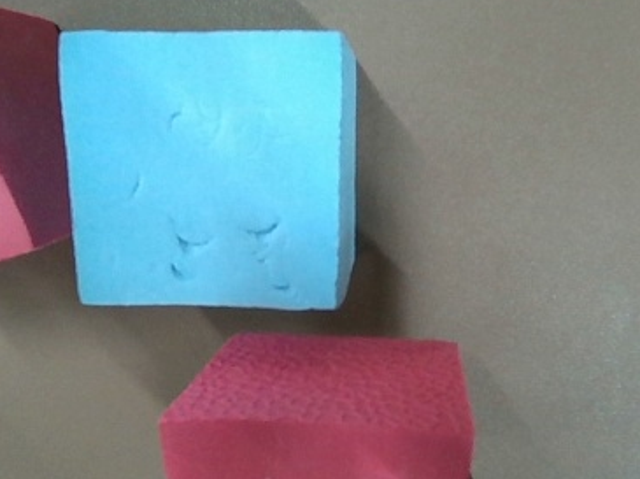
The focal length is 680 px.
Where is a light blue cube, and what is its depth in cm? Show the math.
Location: (213, 139)
Opposite edges: (207, 34), (207, 304)
Size in the image = 304 − 34 = 270 px
Physical size ≈ 5.8 cm
Distance = focal length × physical size / size in the image = 680 × 5.8 / 270 = 14.6 cm
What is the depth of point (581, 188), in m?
0.204
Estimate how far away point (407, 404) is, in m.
0.133
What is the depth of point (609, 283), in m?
0.210
